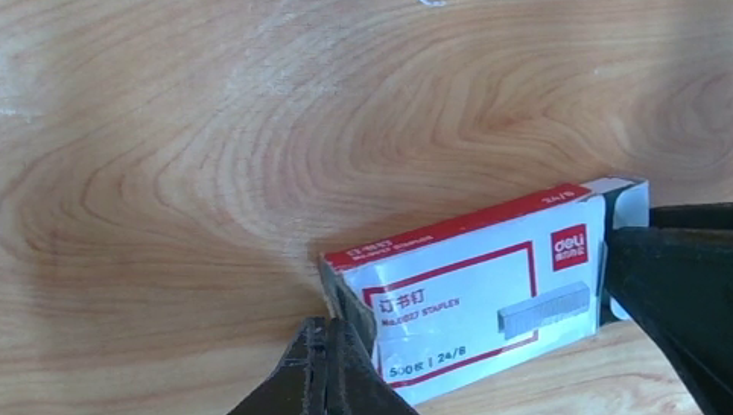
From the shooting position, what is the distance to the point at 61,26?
0.376 ft

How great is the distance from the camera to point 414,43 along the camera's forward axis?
0.143 m

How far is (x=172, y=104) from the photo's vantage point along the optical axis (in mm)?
126

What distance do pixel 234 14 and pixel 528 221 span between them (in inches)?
3.09

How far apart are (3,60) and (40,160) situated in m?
0.018

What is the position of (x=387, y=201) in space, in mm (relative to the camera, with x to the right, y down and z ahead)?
(4, -1, 150)

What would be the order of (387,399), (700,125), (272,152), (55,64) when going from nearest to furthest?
(387,399) < (55,64) < (272,152) < (700,125)

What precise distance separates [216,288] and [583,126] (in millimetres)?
97

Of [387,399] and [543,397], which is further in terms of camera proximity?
[543,397]

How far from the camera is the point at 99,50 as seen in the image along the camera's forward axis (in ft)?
0.387

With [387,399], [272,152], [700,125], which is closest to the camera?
[387,399]

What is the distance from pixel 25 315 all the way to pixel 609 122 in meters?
0.142

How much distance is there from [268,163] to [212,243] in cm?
2.0

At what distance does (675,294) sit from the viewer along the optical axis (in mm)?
149

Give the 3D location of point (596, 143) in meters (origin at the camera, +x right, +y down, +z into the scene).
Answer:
(0.058, -0.016, 0.170)

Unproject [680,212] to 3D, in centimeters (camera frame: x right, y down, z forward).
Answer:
(8.0, 0.1, 17.1)

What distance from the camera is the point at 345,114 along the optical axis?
14.1 centimetres

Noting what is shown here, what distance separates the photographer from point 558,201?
0.158m

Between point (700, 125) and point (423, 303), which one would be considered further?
point (700, 125)

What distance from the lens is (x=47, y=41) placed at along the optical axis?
114 millimetres

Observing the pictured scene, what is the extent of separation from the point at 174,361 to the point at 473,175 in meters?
0.080

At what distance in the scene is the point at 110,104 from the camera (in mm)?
121
